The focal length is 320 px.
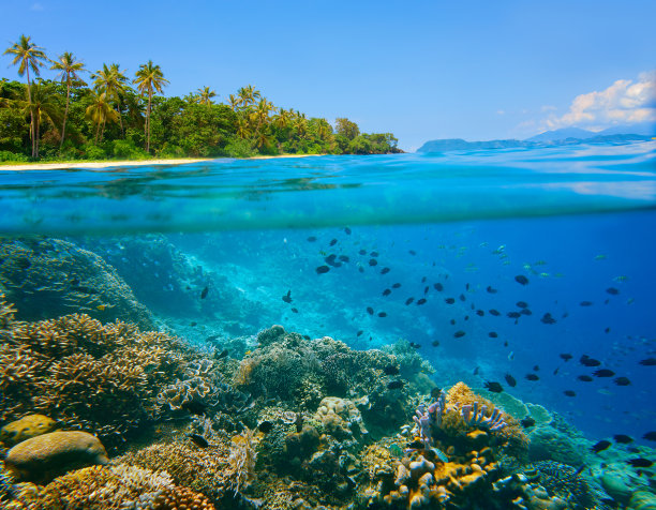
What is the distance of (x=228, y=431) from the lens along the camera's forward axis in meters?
6.52

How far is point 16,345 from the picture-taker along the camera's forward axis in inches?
250

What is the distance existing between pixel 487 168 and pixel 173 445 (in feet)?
38.5

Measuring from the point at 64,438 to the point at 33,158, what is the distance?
106ft

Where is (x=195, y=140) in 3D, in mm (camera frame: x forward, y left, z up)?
(35656, 14897, 12846)

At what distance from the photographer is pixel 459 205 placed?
12.9 metres

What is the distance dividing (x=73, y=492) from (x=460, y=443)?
19.6ft

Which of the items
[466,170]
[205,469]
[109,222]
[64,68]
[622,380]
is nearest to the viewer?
[205,469]

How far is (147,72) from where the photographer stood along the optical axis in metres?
38.0

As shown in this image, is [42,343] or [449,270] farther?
[449,270]

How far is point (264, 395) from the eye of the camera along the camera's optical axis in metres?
7.55

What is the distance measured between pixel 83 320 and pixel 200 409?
4319 mm

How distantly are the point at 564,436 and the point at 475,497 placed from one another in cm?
817

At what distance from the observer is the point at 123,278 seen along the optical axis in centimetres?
1622

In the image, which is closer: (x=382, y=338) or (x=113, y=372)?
(x=113, y=372)

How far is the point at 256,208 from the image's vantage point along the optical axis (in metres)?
12.7

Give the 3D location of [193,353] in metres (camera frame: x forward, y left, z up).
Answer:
(9.27, 3.93, -2.87)

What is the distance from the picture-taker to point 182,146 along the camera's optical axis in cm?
3597

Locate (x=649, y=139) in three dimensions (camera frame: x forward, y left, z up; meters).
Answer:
(11.27, -11.42, 4.10)

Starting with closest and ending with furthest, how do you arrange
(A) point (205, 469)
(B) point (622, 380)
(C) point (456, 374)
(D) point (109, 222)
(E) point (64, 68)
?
1. (A) point (205, 469)
2. (B) point (622, 380)
3. (D) point (109, 222)
4. (C) point (456, 374)
5. (E) point (64, 68)

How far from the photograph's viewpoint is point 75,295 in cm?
1018

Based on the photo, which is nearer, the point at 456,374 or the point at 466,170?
the point at 466,170

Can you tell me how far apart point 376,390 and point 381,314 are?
8.11ft
